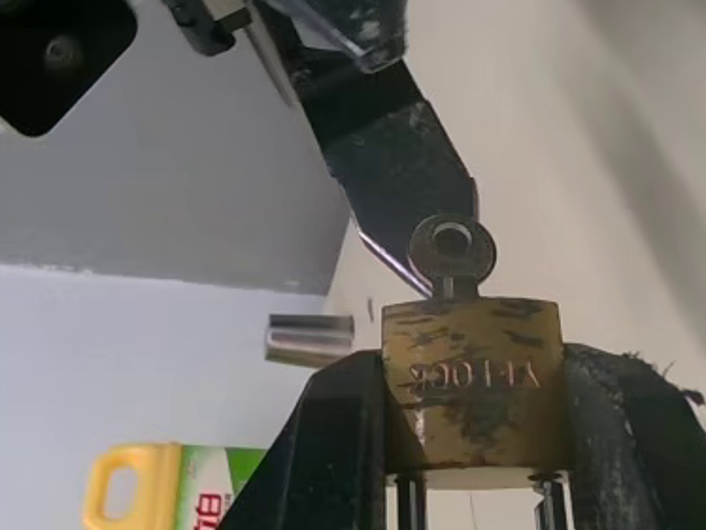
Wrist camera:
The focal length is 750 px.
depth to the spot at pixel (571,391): 8.8 centimetres
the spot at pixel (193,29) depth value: 17.3 centimetres
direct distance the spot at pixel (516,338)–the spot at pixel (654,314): 14.6 centimetres
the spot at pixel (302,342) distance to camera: 61.1 centimetres
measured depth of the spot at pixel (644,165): 23.5 centimetres
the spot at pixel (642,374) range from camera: 8.0 centimetres
